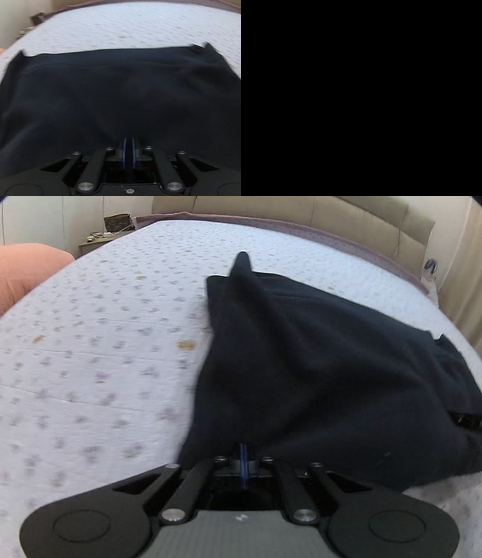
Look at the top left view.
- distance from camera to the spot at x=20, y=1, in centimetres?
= 128.2
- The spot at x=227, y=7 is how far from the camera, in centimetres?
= 91.7
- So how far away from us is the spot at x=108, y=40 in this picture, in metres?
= 0.480
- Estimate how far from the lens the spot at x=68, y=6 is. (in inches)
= 45.1
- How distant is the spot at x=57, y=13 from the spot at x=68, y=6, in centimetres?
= 12.4
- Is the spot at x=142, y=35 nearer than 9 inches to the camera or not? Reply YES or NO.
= NO
